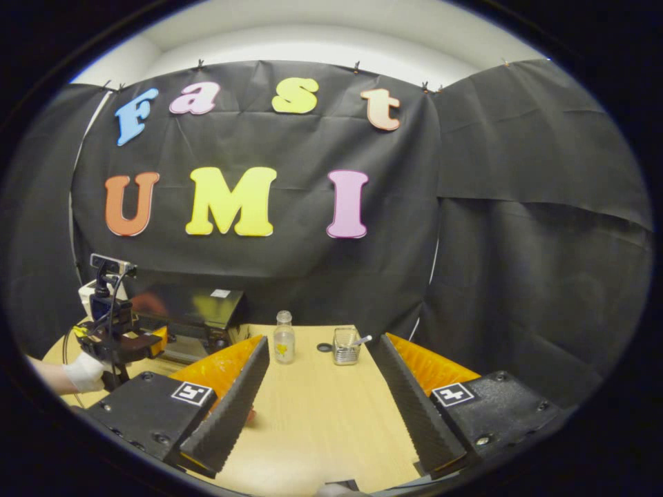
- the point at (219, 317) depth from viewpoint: 461 millimetres
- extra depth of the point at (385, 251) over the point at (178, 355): 496 millimetres
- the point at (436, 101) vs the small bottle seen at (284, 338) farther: the point at (436, 101)
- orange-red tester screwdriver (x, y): orange-red tester screwdriver not visible
